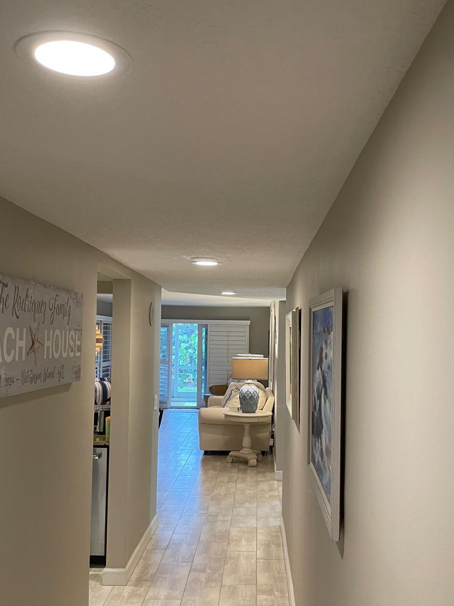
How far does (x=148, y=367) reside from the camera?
16.6ft

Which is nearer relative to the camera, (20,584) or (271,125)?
(271,125)

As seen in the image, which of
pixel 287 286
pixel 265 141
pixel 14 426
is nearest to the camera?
pixel 265 141

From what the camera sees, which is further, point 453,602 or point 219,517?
point 219,517

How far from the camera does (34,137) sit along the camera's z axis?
147 centimetres

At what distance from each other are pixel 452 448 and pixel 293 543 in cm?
331

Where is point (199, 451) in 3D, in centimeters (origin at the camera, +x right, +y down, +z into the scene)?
(-43, 226, 895)

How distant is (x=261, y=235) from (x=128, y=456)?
226 cm

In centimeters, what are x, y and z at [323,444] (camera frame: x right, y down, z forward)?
(32, 47, 195)

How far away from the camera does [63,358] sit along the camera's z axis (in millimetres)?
2768

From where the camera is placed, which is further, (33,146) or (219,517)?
(219,517)

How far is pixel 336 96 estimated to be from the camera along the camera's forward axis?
115 centimetres

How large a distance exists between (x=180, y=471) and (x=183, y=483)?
65cm

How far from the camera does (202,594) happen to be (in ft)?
13.0

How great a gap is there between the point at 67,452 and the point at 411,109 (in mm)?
2437

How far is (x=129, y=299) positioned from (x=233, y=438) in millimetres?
4666

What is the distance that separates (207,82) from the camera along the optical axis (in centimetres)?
111

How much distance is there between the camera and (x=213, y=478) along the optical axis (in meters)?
7.24

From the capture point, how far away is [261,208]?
2.18 metres

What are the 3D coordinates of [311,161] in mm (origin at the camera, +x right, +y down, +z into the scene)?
(223, -370, 1584)

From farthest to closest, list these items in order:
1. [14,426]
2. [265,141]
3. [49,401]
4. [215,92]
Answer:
[49,401]
[14,426]
[265,141]
[215,92]

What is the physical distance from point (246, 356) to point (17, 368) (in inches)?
317

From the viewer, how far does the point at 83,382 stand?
3.19 meters
